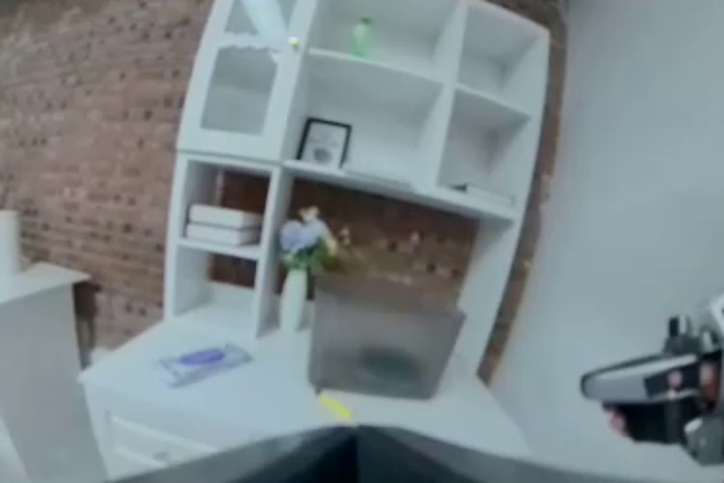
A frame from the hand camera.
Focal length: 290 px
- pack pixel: [201, 362]
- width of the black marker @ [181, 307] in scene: no black marker visible
